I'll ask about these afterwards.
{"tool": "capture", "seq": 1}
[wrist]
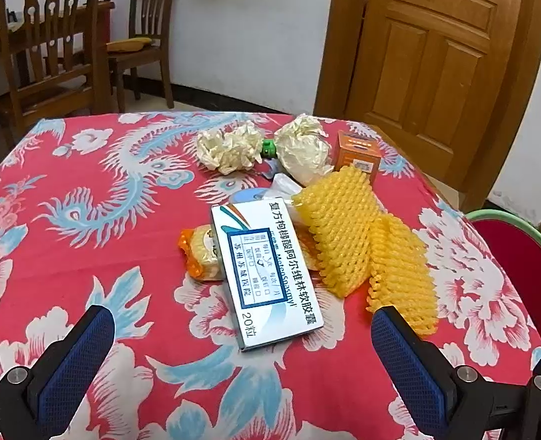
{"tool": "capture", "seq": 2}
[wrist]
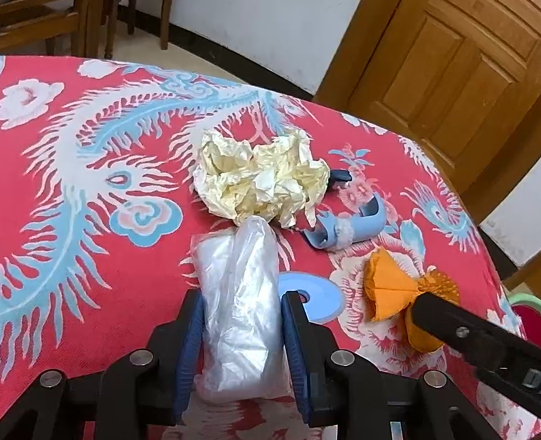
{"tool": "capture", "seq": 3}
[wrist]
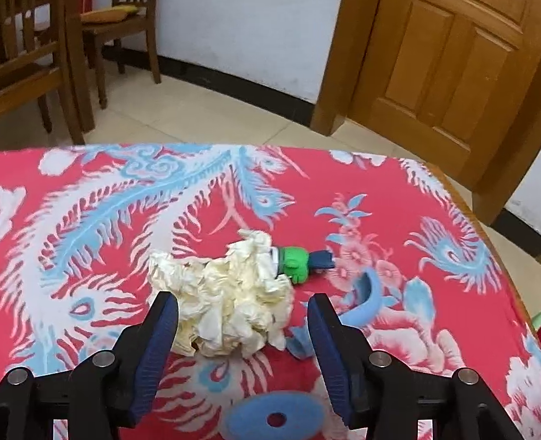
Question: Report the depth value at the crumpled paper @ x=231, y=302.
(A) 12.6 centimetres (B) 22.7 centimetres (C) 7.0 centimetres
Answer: (A) 12.6 centimetres

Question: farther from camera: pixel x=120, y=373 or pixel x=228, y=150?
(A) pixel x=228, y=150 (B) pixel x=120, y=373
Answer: (A) pixel x=228, y=150

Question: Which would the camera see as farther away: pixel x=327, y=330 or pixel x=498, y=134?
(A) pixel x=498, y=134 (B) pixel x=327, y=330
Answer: (A) pixel x=498, y=134

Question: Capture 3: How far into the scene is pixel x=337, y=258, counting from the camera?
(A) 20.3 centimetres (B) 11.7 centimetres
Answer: (A) 20.3 centimetres

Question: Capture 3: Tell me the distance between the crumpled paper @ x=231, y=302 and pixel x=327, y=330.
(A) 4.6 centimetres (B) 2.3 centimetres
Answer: (A) 4.6 centimetres

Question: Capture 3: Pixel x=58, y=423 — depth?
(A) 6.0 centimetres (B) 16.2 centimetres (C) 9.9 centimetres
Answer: (C) 9.9 centimetres

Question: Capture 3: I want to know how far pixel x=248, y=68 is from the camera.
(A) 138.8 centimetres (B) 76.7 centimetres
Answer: (A) 138.8 centimetres

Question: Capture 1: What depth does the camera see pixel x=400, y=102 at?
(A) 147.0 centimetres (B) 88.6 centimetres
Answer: (A) 147.0 centimetres

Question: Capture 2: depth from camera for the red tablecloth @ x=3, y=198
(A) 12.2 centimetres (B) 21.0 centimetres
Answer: (A) 12.2 centimetres

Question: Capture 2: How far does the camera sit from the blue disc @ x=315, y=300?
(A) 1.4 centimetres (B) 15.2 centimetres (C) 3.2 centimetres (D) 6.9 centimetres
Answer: (B) 15.2 centimetres

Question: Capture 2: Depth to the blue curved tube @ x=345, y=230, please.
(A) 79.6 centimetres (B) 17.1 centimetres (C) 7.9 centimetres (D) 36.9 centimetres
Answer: (B) 17.1 centimetres

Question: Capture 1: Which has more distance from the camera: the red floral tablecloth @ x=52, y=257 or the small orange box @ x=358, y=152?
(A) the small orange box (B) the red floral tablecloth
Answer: (A) the small orange box

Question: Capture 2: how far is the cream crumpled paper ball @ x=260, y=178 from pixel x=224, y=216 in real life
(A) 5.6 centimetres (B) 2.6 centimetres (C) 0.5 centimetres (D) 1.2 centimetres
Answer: (B) 2.6 centimetres

